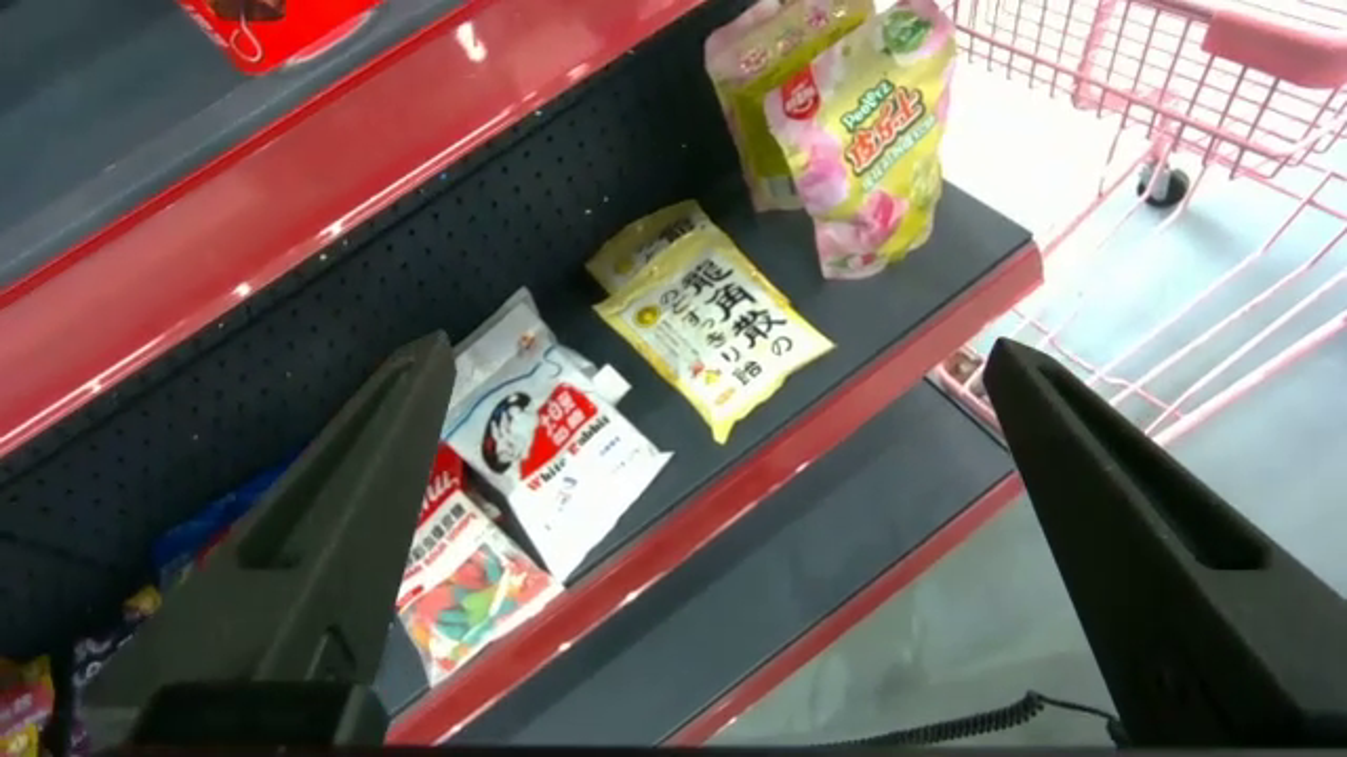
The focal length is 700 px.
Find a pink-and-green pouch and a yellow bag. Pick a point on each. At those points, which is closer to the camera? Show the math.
Pink-and-green pouch: pixel (874, 127), depth ≈ 54.4 cm
Yellow bag: pixel (716, 316), depth ≈ 62.4 cm
Comparison: 54.4 < 62.4
Closer: pink-and-green pouch
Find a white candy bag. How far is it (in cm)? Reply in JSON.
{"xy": [552, 446], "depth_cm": 58.8}
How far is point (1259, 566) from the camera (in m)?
0.083
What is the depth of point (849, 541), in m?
0.916
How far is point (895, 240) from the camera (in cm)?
61.6
